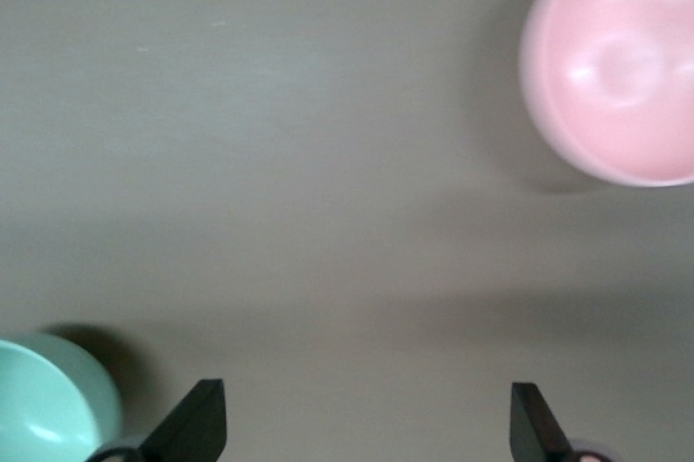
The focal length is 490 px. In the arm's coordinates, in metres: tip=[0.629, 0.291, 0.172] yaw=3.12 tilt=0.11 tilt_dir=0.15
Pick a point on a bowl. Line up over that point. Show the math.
Bowl: pixel (659, 69)
Going straight down, the gripper lands at: (414, 267)
Error right in the picture ~ 0.152 m
Error up in the picture ~ 0.127 m
Picture right, in the arm's axes = (cos(yaw), sin(yaw)) = (cos(3.12), sin(3.12)) = (-1.000, 0.022)
Picture up, in the arm's axes = (-sin(yaw), cos(yaw)) = (-0.022, -1.000)
Move = error right * picture right + error up * picture up = 0.152 * (-1.000, 0.022) + 0.127 * (-0.022, -1.000) = (-0.155, -0.124) m
Target = tip + move = (0.629, 0.291) + (-0.155, -0.124) = (0.474, 0.167) m
Distance to move = sqrt((-0.155)**2 + (-0.124)**2) = 0.198 m
Lined up before the move (within 0.02 m)? 0.198 >= 0.02, so no
